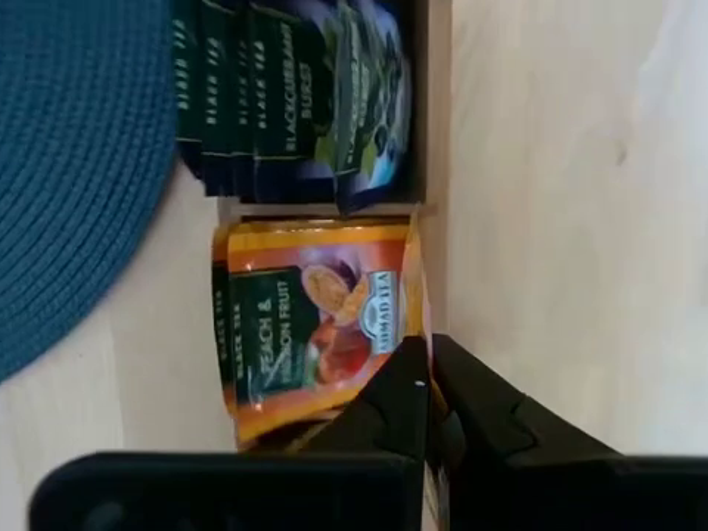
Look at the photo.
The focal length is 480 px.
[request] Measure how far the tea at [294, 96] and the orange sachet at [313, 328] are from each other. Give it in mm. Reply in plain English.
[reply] ~76 millimetres
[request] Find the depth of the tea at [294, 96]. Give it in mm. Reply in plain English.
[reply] 147 millimetres or so.
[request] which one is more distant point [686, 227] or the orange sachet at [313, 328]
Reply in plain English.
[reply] point [686, 227]
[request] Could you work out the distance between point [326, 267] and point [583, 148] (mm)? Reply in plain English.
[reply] That's roughly 135 millimetres.
